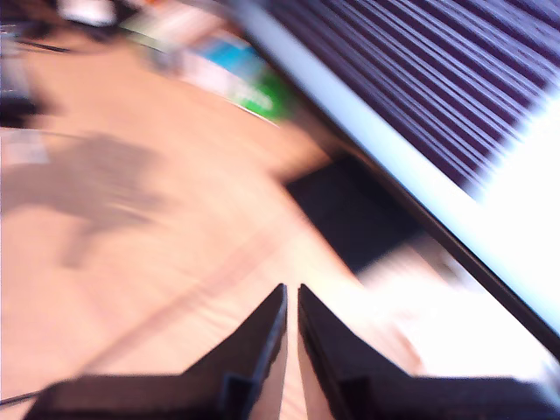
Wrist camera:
Estimate how far from the lens the table at (131, 262) is. [centimeters] Roughly is fine. Reply in plain English. The table at (131, 262) lies at roughly 45 cm from the camera.
Does the surface at (281, 365) lie farther from the camera than the surface at (402, 78)? (Y/N) N
Estimate the distance from the camera to the surface at (267, 195). [centimeters] Roughly is fine. Reply in plain English. The camera is separated from the surface at (267, 195) by 52 cm.
